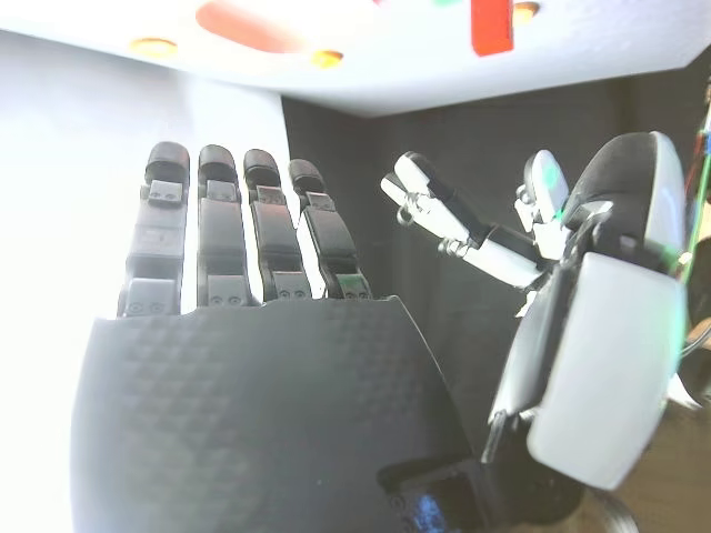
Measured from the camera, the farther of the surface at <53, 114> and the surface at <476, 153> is the surface at <476, 153>.
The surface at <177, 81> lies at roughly 449 millimeters from the camera.
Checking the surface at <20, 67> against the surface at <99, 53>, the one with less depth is the surface at <20, 67>.
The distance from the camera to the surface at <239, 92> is 531 millimeters.
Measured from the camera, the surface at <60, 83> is 340 millimeters away.
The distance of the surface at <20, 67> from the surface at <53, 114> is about 46 millimeters.
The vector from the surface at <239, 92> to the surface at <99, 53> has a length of 198 millimeters.
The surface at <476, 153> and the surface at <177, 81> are 551 millimeters apart.
